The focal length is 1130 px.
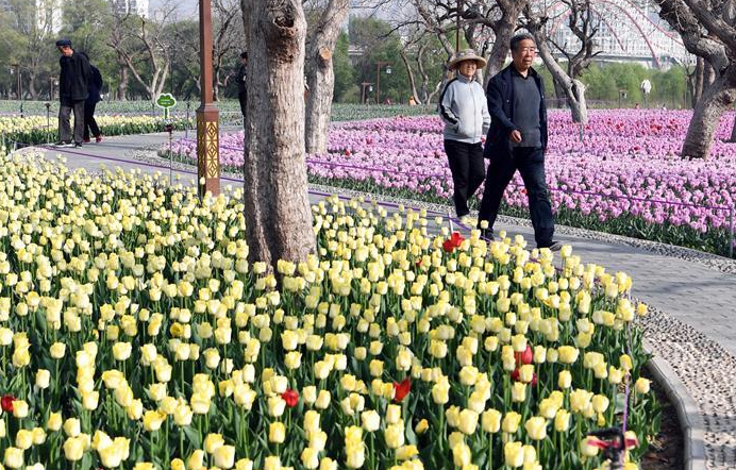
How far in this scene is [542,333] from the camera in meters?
5.07

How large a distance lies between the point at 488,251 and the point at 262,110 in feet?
6.71

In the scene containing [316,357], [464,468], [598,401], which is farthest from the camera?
[316,357]

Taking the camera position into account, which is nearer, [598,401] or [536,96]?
[598,401]

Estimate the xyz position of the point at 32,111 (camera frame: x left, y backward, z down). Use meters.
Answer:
(13.41, -45.44, -4.96)

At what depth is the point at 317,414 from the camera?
3551 millimetres

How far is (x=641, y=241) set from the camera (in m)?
10.2

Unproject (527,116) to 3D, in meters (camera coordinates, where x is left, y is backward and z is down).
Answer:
(-1.20, -8.50, -0.90)

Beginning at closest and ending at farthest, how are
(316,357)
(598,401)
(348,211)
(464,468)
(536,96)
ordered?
(464,468), (598,401), (316,357), (536,96), (348,211)

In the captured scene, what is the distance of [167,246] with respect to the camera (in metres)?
7.85

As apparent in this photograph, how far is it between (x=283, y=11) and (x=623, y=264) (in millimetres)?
3764

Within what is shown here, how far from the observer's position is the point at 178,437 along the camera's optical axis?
13.5ft

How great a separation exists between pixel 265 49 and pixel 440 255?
1.72 metres

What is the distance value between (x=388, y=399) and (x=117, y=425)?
100 cm

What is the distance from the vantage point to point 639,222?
10.7 m

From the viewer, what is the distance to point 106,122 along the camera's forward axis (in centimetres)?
2928

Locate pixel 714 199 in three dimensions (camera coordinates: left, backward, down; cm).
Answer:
(-371, -1198, -38)

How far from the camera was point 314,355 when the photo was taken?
199 inches

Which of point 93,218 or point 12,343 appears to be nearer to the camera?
point 12,343

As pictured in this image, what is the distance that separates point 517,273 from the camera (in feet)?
20.2

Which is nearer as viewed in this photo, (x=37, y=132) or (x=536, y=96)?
(x=536, y=96)

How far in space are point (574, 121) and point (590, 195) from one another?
20.1 m

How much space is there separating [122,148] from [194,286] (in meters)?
17.0
